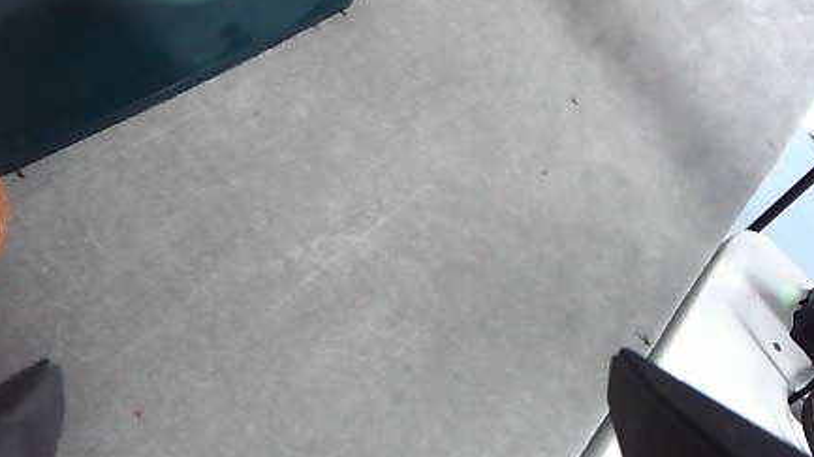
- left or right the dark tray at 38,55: left
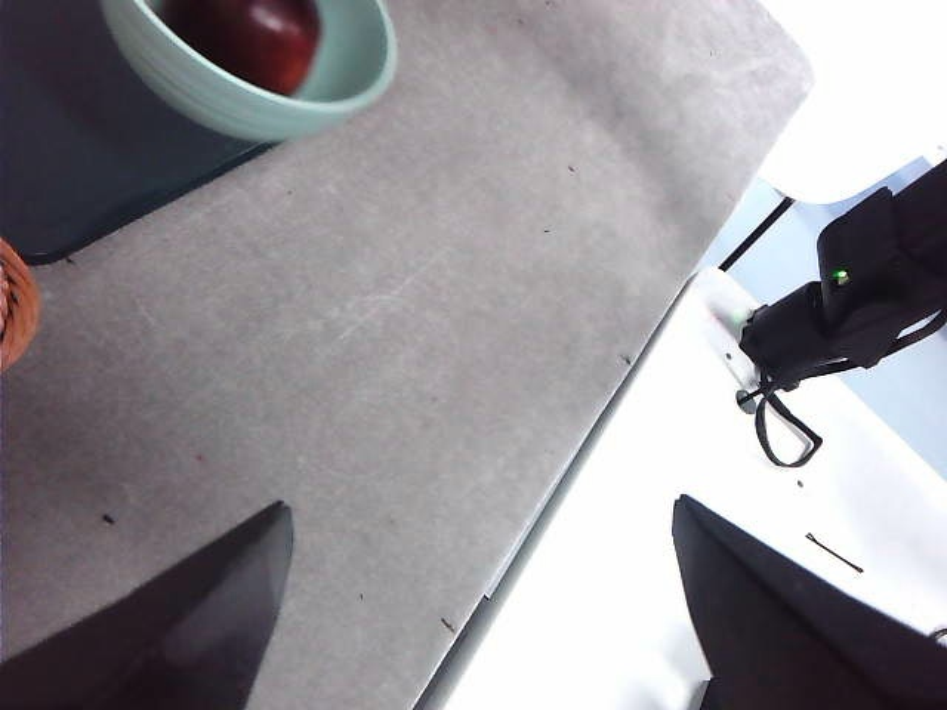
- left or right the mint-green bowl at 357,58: left
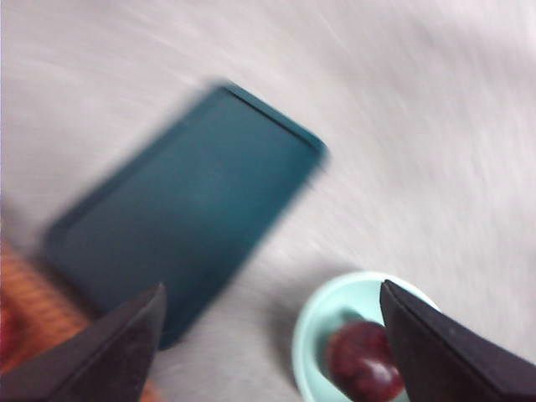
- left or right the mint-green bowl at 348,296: right
